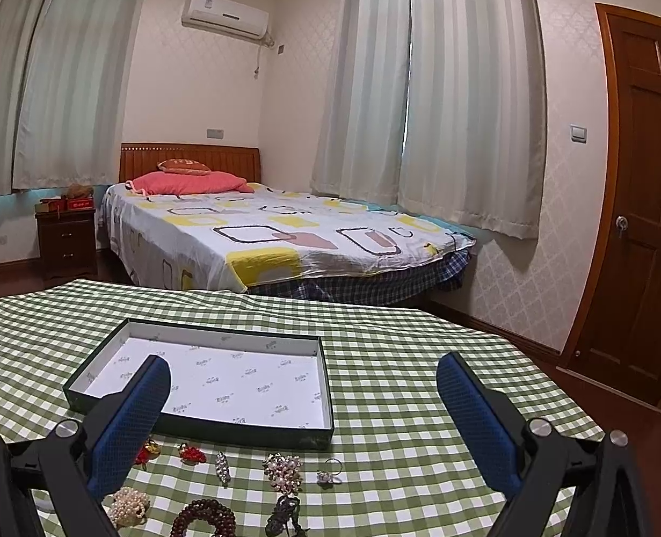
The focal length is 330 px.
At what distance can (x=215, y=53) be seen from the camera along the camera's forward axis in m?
2.409

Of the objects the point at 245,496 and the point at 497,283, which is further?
the point at 497,283

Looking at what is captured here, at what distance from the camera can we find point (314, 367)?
1.591 ft

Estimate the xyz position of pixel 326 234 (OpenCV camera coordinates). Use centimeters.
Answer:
(-1.5, -12.0, 117.9)

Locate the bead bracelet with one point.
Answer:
[203,532]

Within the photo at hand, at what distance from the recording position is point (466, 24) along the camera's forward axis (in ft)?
4.477

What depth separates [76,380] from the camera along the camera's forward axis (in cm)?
30.7

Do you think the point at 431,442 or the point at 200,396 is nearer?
the point at 431,442

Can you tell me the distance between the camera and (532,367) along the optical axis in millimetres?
533

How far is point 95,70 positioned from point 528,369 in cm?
292.5

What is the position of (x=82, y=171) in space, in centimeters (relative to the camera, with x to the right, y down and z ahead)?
(-183.8, -73.7, 186.9)

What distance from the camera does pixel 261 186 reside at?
9.464ft

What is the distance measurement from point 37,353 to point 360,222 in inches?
55.52

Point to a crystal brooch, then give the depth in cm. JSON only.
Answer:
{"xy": [282, 469], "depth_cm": 27.9}

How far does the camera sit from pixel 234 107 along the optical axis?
9.026ft

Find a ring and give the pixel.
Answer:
[331,470]

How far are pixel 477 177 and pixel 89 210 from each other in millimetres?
2430

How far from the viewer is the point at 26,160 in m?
1.467

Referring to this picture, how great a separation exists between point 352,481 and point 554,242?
163.6 centimetres

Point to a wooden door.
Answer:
[654, 201]

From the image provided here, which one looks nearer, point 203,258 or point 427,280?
point 203,258
